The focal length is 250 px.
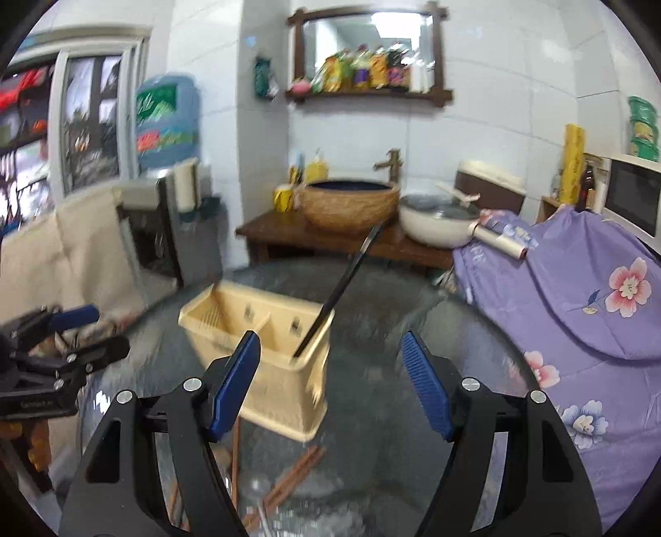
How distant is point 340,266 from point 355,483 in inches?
20.68

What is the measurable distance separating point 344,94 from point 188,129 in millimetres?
687

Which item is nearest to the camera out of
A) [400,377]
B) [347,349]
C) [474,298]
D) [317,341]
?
[317,341]

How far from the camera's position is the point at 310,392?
22.2cm

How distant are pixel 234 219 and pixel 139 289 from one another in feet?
2.04

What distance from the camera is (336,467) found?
8.81 inches

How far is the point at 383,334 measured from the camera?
0.43m

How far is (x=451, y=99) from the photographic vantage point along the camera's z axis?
82.6 cm

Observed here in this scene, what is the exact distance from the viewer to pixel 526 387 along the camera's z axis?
0.29 meters

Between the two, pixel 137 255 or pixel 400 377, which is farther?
pixel 137 255

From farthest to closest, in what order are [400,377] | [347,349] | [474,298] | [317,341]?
[474,298]
[347,349]
[400,377]
[317,341]

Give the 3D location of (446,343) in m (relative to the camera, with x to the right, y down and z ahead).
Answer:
(0.208, 0.137, 0.404)

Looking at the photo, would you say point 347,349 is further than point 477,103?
No

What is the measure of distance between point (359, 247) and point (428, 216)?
23.9cm

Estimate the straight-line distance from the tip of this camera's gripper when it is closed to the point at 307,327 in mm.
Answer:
128

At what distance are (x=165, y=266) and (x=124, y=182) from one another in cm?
43.5

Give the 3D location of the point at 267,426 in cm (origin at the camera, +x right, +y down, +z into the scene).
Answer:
(-7.8, 20.2, 27.1)

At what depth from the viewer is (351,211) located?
81.3cm

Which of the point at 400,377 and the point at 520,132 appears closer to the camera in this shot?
the point at 400,377

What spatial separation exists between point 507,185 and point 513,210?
9.9 centimetres

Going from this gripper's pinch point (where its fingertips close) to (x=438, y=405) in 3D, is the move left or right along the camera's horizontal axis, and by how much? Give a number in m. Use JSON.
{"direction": "right", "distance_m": 0.034}

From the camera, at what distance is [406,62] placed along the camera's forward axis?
77.0cm

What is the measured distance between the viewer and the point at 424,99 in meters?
0.90

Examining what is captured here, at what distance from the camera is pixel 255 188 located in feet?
3.40

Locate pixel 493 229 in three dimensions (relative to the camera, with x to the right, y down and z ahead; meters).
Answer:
(0.496, -0.114, 0.652)

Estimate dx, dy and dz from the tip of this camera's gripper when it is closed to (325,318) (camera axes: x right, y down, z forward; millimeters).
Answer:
(-5, 10, 96)

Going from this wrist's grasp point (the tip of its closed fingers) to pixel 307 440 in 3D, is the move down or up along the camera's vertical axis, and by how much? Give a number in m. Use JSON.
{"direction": "down", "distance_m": 0.174}
